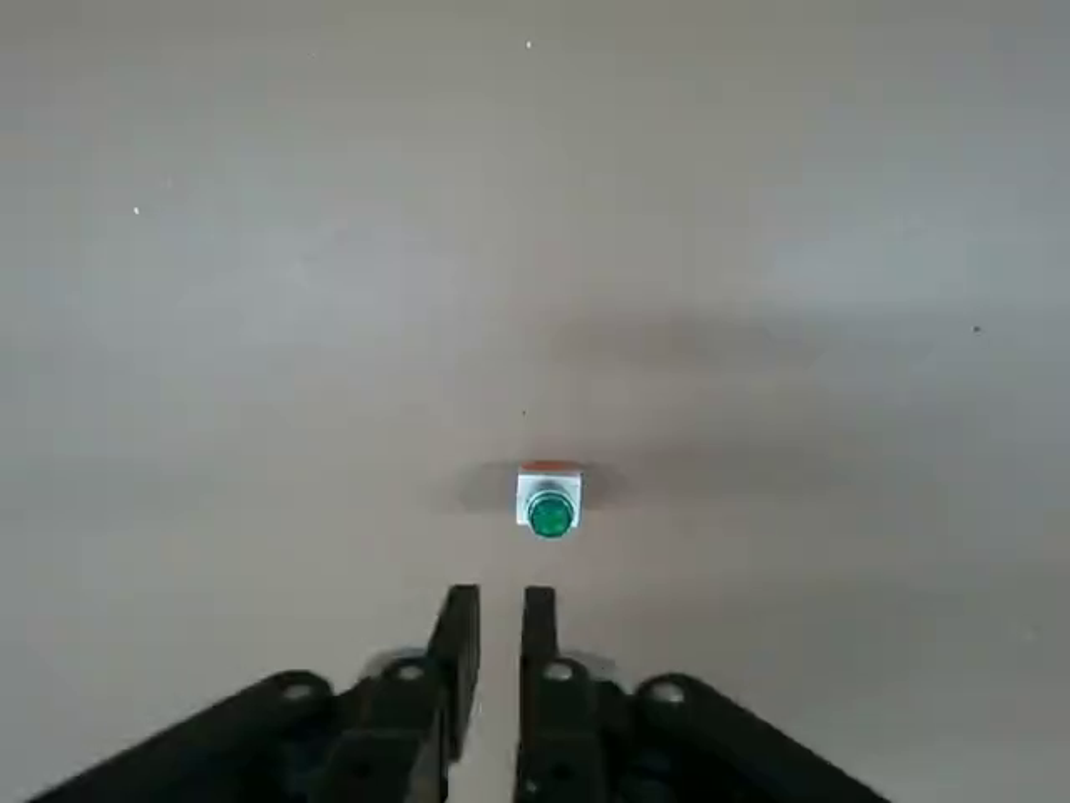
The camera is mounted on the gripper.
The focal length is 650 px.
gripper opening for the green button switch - 0.025 m
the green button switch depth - 0.349 m
